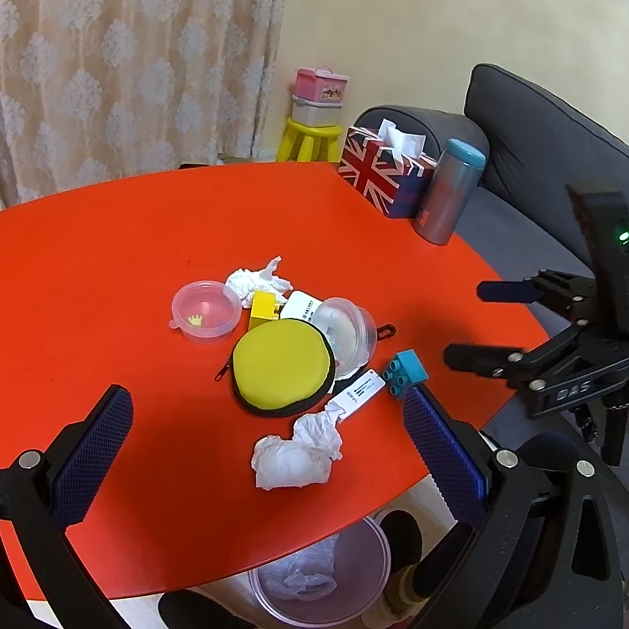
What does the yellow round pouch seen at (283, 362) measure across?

~7.4 centimeters

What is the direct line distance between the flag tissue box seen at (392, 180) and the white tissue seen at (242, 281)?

~30.7 centimeters

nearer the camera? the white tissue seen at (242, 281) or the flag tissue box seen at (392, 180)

The white tissue

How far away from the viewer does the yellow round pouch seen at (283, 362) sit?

~22.9 centimeters

